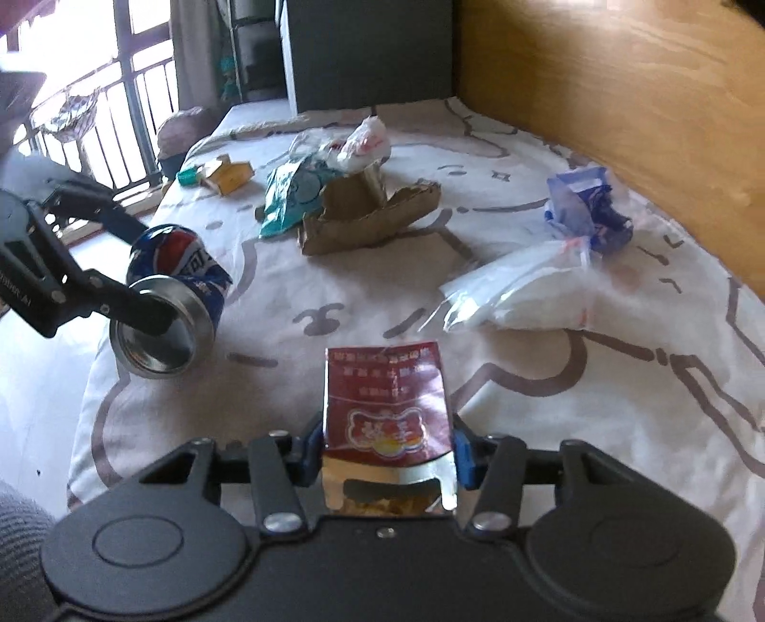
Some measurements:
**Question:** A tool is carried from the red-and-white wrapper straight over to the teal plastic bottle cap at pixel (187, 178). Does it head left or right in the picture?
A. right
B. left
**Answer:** B

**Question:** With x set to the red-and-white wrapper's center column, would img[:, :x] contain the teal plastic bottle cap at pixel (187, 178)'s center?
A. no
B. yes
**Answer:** B

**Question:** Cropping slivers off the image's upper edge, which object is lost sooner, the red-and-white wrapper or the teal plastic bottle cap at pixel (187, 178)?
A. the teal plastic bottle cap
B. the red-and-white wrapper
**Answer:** A

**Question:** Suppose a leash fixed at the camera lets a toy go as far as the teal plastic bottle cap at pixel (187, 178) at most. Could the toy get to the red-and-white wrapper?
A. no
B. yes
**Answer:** B

